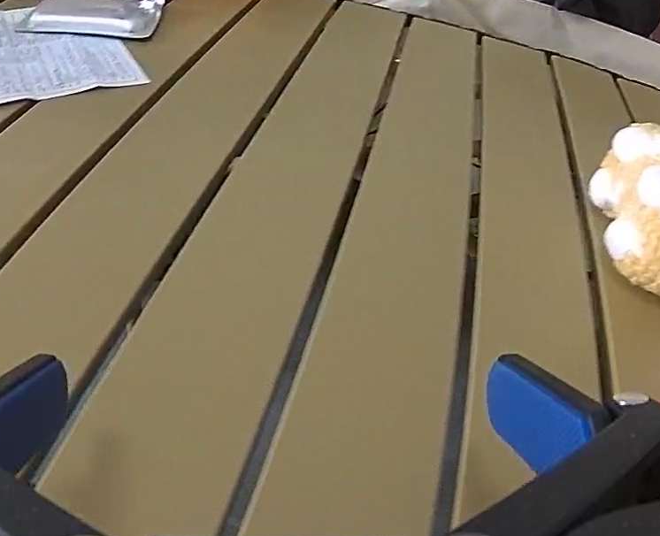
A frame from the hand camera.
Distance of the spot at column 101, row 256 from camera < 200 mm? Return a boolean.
false
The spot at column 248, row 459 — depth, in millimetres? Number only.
200
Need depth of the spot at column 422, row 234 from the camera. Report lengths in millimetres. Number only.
301
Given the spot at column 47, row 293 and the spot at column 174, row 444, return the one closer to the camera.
spot at column 174, row 444
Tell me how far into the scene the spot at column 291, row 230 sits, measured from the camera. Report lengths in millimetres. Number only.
288
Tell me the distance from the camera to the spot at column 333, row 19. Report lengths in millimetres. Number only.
493
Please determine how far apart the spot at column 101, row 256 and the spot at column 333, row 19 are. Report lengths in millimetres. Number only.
320
